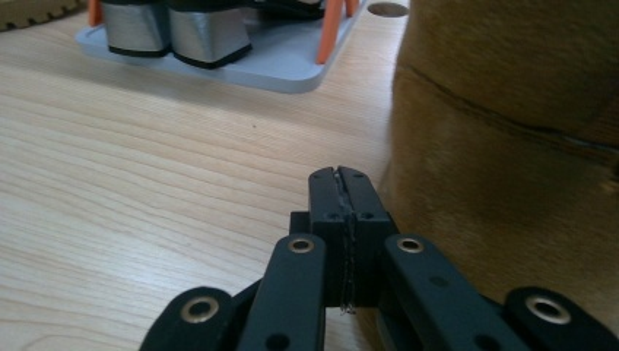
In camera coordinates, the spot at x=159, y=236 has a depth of sixteen centimetres.
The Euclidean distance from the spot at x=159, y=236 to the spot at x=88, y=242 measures four centimetres.
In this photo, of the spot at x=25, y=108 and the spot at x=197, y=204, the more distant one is the spot at x=25, y=108.
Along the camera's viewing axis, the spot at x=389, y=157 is twenty centimetres out.
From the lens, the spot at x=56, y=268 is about fifteen centimetres away.
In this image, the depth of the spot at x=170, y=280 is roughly fifteen centimetres.
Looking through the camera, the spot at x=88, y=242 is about sixteen centimetres away.
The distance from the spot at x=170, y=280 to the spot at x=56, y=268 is six centimetres.
